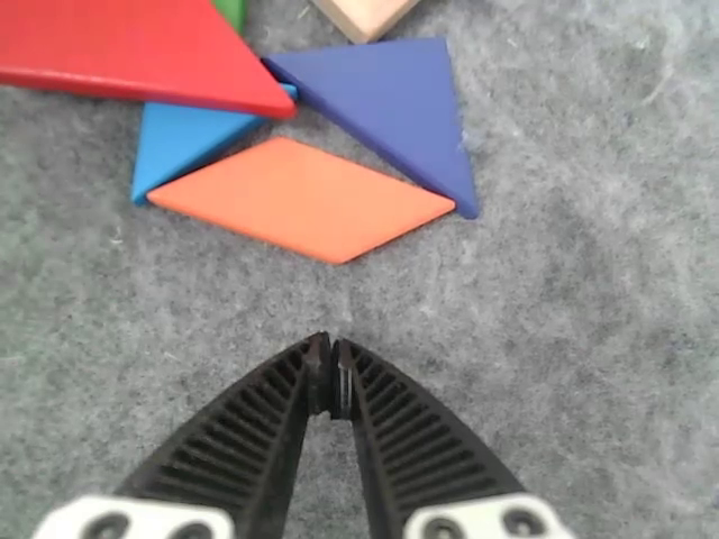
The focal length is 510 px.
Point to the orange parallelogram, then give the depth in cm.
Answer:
(298,197), 12.8 cm

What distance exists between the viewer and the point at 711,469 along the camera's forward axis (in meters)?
0.156

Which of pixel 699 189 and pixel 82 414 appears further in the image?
pixel 699 189

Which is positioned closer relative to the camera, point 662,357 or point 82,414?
point 82,414

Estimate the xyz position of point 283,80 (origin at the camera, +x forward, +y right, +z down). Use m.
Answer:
(0.131, -0.018, -0.047)

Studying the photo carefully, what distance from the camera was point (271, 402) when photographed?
0.106 meters

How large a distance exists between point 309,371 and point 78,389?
0.059 metres

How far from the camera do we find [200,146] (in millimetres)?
125

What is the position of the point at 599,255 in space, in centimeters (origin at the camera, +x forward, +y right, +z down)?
(15.2, 7.3, -0.2)

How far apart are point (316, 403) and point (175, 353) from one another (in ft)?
0.134

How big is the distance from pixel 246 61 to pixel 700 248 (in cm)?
14.5

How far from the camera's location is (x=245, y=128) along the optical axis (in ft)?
0.422

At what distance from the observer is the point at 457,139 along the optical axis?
137 mm

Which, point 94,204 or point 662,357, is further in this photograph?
point 662,357

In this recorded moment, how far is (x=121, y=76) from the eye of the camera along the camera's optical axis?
115 millimetres

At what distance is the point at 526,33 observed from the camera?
0.152 m

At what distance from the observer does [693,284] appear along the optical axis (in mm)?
158

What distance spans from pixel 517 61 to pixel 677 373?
4.16 inches
